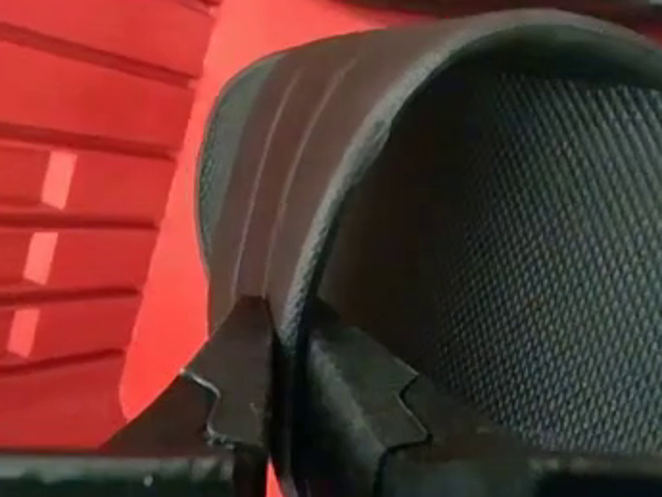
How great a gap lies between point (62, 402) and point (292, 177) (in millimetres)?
198

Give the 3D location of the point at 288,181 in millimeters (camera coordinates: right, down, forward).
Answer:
(-8, -12, 107)

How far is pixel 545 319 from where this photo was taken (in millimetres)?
142

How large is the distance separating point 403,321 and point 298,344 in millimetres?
67

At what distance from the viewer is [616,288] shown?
0.444ft

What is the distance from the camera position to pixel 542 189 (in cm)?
13.8

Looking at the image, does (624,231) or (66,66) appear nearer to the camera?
(624,231)

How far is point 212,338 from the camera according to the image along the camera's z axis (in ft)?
0.278

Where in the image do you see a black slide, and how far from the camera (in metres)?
(526, 231), 0.141 metres

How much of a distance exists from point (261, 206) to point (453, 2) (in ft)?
0.297

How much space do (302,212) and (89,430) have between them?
22.1 centimetres

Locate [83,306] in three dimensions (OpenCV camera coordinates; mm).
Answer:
(-101, 24, 243)

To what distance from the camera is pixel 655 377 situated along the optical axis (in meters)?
0.135

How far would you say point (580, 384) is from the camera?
0.141m

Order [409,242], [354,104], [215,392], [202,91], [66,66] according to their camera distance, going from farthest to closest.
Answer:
[202,91] > [66,66] > [409,242] > [354,104] > [215,392]

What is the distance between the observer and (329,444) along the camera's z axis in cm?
7.9

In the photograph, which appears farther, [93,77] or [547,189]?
[93,77]

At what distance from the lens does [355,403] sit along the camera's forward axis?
2.75 inches
